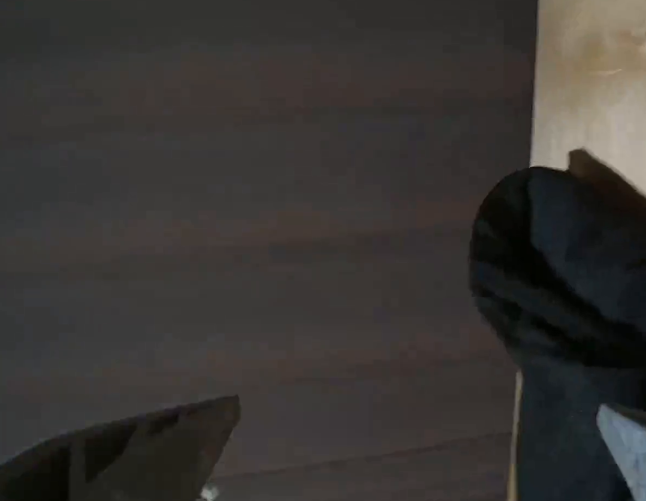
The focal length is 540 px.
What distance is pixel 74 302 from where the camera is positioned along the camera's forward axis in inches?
35.86

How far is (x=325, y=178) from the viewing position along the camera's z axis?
2.830ft

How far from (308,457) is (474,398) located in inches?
13.90

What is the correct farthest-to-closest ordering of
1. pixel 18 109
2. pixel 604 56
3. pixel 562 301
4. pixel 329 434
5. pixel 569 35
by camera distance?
pixel 329 434
pixel 18 109
pixel 569 35
pixel 604 56
pixel 562 301

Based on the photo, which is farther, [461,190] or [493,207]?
[461,190]

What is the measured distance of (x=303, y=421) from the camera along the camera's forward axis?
1.023 m

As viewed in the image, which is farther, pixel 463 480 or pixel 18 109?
pixel 463 480

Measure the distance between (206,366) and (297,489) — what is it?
13.36 inches

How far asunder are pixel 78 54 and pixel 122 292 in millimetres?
374

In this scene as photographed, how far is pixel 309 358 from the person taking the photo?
3.202ft

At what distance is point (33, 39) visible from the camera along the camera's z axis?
0.762m

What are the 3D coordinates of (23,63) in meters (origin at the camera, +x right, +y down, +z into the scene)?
(-0.438, -0.268, 0.774)

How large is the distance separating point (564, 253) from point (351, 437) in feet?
2.939

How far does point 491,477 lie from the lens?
1.115 meters

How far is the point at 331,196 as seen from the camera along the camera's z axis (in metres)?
0.874

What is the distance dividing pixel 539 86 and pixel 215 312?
0.719 meters

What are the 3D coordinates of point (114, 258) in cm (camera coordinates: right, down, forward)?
(-33.8, 1.2, 88.9)

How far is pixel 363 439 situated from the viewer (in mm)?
1048

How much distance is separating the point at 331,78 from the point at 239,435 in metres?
0.672

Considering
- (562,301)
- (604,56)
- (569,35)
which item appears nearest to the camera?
(562,301)

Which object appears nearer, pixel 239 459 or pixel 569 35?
pixel 569 35

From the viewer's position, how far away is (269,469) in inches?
41.48

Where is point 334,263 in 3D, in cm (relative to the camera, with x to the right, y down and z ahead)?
(1.5, 2.2, 91.7)
